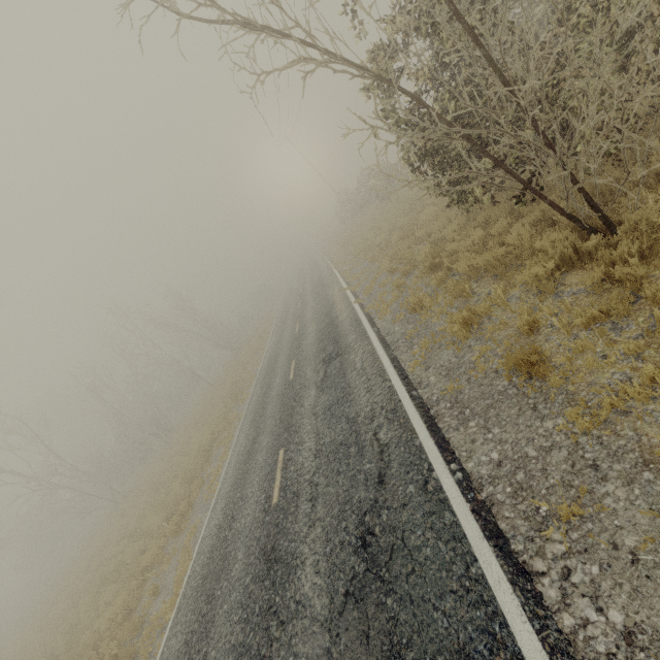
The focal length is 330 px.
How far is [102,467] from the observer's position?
26.0m

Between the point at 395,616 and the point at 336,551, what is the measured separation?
1.39 m

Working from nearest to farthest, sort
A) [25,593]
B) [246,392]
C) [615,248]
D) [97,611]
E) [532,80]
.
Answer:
[532,80]
[615,248]
[97,611]
[246,392]
[25,593]

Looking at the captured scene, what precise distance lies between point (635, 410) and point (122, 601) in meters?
13.7

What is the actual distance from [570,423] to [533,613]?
1913 mm

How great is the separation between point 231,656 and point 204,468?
10.7 m

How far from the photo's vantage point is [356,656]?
3.53 m

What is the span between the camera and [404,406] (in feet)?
19.8

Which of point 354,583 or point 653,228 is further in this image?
point 653,228

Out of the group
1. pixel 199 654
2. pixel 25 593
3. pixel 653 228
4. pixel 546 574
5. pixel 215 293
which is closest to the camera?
pixel 546 574

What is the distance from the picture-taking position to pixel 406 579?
3717 mm

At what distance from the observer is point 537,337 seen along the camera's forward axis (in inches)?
195

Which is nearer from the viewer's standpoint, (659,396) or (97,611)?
(659,396)

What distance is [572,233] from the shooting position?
6004mm

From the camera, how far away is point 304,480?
22.2ft

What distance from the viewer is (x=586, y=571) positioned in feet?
9.11

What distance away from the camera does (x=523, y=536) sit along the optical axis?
3289 millimetres

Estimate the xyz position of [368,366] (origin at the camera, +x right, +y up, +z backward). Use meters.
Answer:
(0.98, -0.92, -8.32)

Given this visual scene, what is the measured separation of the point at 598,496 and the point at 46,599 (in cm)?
3207

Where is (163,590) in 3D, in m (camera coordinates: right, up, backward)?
(-4.65, -7.27, -9.21)

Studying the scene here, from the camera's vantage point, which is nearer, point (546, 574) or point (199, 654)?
point (546, 574)
